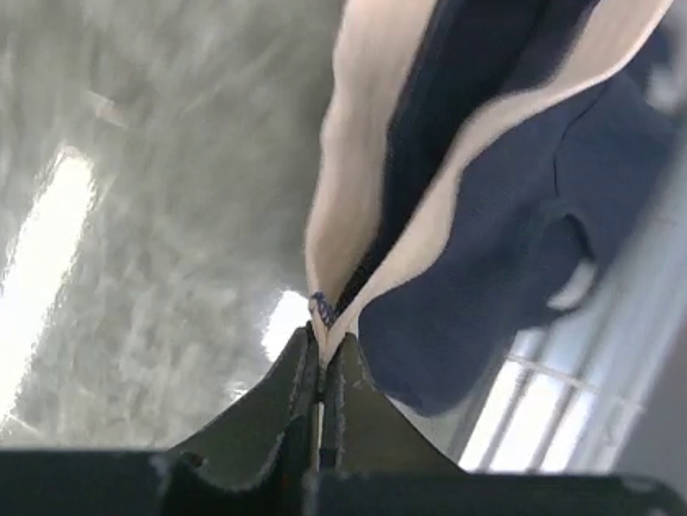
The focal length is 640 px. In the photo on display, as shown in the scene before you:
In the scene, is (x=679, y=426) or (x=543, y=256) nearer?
(x=543, y=256)

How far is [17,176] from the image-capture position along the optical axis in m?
0.266

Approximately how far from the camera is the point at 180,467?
0.040 meters

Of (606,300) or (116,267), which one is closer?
(116,267)

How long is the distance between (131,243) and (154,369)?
5.8 cm

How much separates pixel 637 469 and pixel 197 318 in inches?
10.28

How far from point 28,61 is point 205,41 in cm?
7.1

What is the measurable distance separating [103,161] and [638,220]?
0.868ft

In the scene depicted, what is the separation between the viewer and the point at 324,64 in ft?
0.942

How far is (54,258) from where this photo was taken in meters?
0.274

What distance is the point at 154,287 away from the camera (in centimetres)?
28.5

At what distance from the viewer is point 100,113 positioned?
0.884 feet

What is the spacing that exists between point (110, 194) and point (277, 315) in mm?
91

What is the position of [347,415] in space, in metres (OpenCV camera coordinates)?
(0.001, 0.023, 0.093)

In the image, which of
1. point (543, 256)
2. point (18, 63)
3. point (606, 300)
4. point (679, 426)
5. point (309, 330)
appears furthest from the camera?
point (679, 426)

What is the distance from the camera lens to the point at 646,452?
0.359 meters

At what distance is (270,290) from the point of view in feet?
0.974

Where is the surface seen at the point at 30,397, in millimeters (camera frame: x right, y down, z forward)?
(-137, 61, 280)

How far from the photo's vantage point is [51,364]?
28.0 centimetres

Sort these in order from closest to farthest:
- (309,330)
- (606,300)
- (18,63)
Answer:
(309,330), (18,63), (606,300)

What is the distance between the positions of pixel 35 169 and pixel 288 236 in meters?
0.110

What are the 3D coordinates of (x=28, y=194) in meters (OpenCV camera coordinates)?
(-0.131, -0.026, 0.268)
